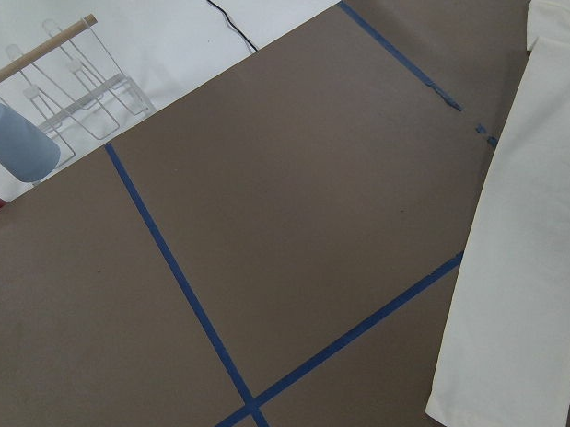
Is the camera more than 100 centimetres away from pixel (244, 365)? no
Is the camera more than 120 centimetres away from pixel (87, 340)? no
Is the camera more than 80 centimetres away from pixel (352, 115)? no
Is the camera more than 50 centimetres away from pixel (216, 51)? yes
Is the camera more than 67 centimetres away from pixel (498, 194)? no
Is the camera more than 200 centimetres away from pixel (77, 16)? no
